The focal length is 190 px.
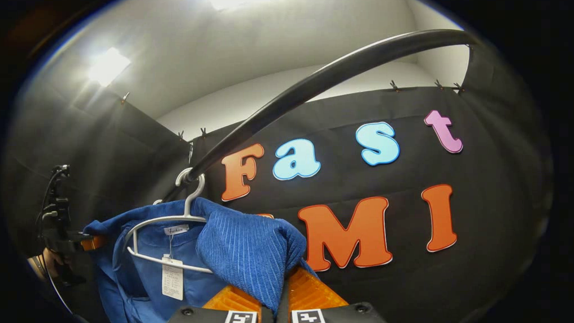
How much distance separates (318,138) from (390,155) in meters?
0.361

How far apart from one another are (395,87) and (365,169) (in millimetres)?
668

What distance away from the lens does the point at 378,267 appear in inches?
19.80

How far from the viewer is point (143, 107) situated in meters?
2.167

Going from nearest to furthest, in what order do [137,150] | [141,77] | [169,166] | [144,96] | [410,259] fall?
[410,259]
[137,150]
[169,166]
[141,77]
[144,96]

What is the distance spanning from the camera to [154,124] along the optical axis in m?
0.975

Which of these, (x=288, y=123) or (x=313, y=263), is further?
(x=288, y=123)

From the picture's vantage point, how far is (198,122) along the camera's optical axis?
2011 mm

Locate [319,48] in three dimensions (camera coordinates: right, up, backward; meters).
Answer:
(0.421, 1.560, -1.769)

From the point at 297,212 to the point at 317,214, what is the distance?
88 millimetres

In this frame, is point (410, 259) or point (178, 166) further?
point (178, 166)

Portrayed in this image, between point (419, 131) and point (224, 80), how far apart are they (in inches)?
92.74

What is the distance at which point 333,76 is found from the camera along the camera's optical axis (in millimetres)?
114

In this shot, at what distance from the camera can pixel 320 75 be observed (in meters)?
0.118

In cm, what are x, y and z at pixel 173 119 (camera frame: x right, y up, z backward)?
(-173.8, 80.1, -235.6)

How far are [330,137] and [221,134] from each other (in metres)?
0.755

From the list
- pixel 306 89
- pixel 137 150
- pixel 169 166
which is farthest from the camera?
pixel 169 166

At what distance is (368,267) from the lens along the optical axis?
0.517m

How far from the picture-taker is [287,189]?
81.6 cm

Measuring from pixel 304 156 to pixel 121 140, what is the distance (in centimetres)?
106.4

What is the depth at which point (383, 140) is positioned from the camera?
756 millimetres

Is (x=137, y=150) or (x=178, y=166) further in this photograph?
(x=178, y=166)

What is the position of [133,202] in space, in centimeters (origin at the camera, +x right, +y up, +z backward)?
(-83.3, -22.5, -69.3)
